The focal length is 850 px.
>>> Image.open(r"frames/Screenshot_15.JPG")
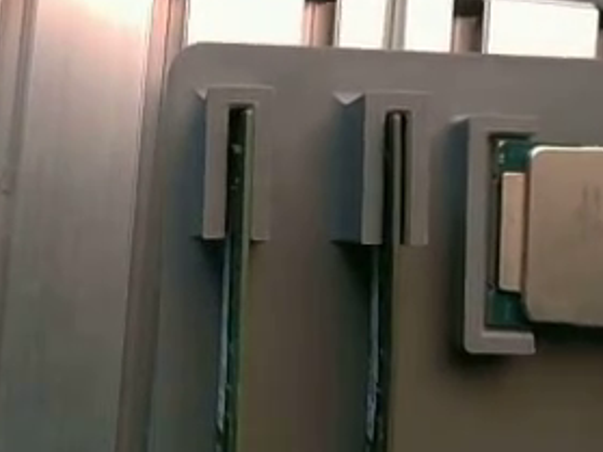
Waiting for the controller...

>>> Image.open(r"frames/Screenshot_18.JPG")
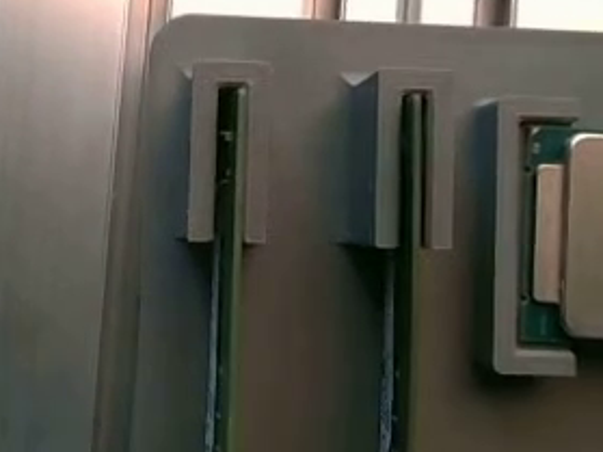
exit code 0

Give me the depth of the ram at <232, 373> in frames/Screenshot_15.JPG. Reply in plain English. I'd estimate 20.3 centimetres.
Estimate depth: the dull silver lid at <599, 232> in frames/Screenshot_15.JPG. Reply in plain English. About 21.6 centimetres.
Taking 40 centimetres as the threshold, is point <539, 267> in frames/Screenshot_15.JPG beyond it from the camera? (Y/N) N
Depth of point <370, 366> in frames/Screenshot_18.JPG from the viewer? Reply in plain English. I'd say 19.1 centimetres.
